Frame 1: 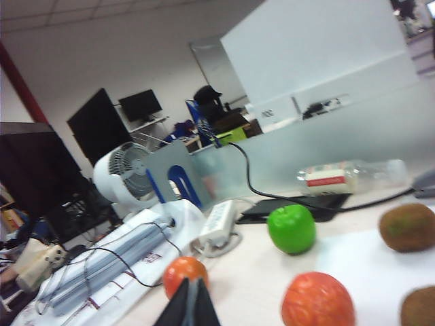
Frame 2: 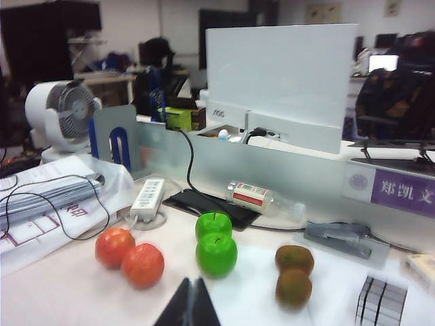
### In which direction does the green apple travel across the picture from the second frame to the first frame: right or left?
Right.

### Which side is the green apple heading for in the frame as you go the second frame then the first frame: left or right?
Right.

